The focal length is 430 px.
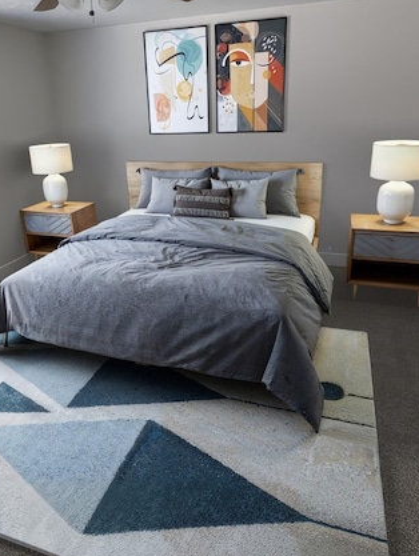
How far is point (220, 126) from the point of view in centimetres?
405

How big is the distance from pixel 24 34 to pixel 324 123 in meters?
3.02

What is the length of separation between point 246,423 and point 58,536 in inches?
39.2

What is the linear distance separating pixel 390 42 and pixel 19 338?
12.1 ft

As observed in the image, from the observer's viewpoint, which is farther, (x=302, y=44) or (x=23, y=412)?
(x=302, y=44)

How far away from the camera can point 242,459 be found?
81.4 inches

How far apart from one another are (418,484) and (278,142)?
2.97 meters

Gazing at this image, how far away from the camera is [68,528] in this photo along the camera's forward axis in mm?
1729

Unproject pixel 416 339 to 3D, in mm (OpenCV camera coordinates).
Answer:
(1366, 384, 3048)

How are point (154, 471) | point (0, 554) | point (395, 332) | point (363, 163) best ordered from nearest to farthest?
point (0, 554)
point (154, 471)
point (395, 332)
point (363, 163)

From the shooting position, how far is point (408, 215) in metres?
3.78

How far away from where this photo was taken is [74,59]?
13.9 feet

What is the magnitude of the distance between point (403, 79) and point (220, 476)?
133 inches

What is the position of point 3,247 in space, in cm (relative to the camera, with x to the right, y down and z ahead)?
(-205, -33, 410)

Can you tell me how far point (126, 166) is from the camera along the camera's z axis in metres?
4.47

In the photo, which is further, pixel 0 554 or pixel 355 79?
pixel 355 79

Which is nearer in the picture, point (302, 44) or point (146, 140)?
point (302, 44)

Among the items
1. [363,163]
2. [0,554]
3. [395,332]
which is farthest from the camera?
[363,163]

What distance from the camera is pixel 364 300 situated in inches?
142

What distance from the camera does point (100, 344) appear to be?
2.52 meters

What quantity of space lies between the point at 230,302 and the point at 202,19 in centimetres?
287

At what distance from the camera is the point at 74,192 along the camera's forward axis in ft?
15.6

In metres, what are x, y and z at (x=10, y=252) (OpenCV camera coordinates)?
(-2.03, -0.28, 4.20)
